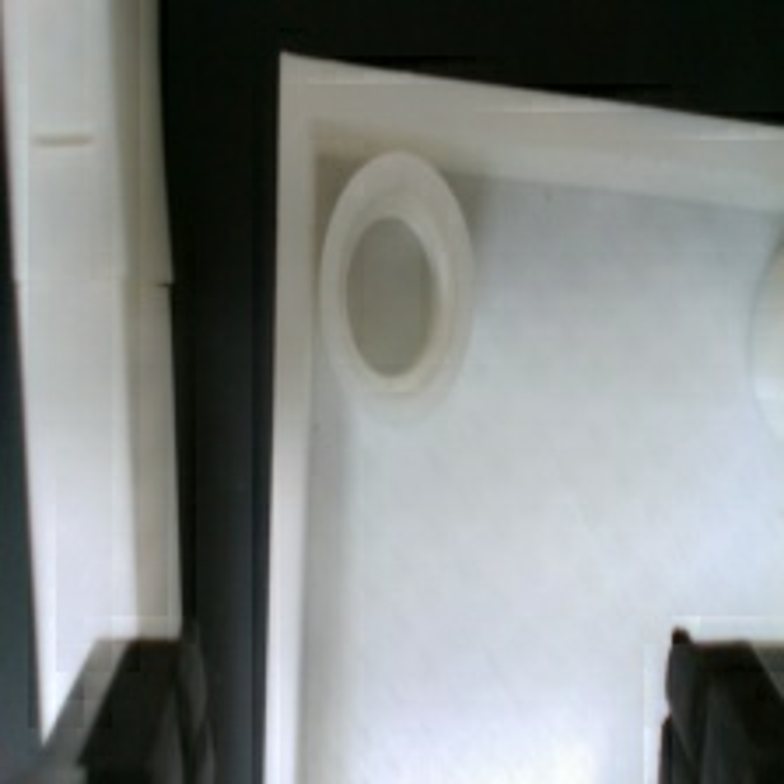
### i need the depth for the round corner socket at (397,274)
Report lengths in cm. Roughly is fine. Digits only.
13

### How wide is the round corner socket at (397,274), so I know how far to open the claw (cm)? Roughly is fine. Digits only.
4

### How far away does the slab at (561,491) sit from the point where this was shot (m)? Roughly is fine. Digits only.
0.14

